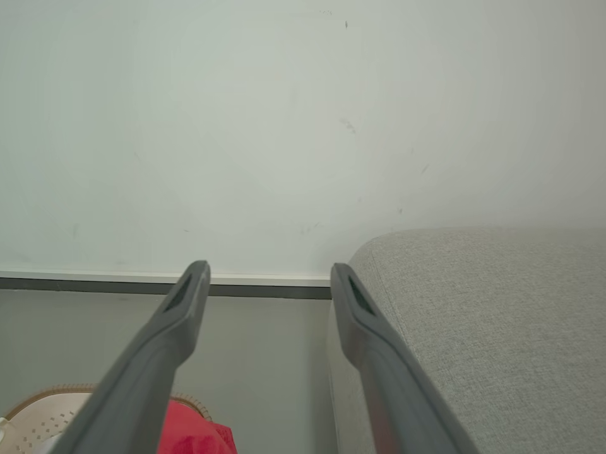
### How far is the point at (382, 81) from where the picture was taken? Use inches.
22.8 inches

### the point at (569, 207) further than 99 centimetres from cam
nope

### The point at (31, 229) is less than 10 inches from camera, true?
nope

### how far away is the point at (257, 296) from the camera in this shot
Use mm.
806 millimetres

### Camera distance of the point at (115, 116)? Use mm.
589 millimetres

